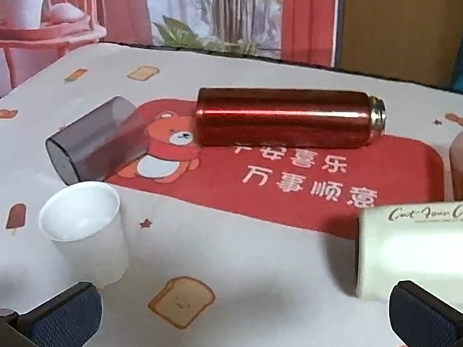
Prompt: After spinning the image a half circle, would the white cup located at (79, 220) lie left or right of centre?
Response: Right.

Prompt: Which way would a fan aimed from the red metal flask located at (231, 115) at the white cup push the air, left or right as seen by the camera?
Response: Left.

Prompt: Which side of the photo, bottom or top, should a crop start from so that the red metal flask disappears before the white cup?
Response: Top.

